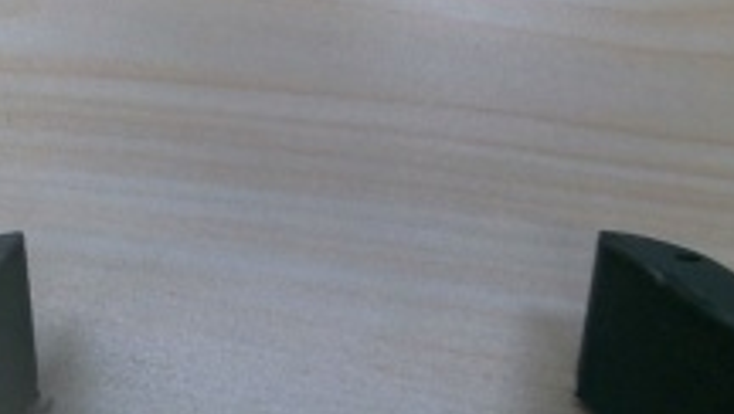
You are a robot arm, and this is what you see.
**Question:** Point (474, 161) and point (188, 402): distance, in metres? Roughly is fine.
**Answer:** About 0.07 metres apart.

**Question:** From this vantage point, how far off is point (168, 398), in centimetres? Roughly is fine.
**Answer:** I'd say 11 centimetres.

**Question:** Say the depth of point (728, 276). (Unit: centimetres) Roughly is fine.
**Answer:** Point (728, 276) sits about 9 centimetres away.

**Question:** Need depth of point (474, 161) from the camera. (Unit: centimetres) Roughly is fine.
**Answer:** That's 14 centimetres.

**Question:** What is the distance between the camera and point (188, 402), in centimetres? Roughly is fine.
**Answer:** 11 centimetres from the camera.

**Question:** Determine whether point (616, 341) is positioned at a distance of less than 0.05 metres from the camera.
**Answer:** no

